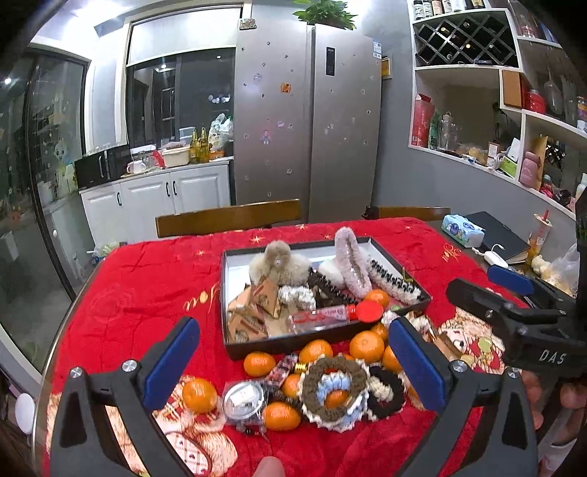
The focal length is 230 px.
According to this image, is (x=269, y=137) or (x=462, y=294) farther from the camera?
(x=269, y=137)

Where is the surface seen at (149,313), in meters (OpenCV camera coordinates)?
(-0.235, 0.100, 0.301)

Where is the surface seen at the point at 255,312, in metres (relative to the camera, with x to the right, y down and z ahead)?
(-0.053, 0.081, 0.295)

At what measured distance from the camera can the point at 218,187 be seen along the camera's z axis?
60.75 inches

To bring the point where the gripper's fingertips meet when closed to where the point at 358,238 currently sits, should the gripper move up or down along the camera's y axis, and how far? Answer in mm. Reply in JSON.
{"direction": "up", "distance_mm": 64}

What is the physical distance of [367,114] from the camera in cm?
113.8

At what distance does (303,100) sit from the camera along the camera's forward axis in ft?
3.360

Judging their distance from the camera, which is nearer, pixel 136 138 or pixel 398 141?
pixel 398 141

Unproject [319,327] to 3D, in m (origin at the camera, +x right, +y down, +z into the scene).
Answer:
(0.033, 0.097, 0.278)

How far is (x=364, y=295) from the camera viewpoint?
344 mm

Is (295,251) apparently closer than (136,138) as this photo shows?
Yes

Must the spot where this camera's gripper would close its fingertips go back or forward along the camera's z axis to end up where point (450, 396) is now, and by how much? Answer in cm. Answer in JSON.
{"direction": "back", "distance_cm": 8.2}

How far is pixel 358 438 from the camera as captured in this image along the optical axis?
0.556 feet

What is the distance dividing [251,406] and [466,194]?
3.646 ft

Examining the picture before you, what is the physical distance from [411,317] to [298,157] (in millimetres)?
1125

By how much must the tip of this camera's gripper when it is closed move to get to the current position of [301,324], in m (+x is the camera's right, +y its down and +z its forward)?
(0.009, 0.059, 0.150)

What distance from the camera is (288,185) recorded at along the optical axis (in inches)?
50.01

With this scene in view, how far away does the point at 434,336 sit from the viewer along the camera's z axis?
0.233 m

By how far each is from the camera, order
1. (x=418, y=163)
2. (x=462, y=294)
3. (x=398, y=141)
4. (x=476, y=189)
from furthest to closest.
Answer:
(x=398, y=141)
(x=418, y=163)
(x=476, y=189)
(x=462, y=294)

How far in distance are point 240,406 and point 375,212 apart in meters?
0.724

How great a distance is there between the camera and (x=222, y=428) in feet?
0.570

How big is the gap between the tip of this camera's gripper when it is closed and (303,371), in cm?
13.5

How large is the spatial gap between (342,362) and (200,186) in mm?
1599

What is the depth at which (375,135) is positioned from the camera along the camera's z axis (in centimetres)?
122.4

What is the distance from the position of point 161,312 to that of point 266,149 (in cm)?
105.4

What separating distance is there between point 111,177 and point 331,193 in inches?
64.41

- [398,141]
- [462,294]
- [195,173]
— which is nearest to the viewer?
[462,294]
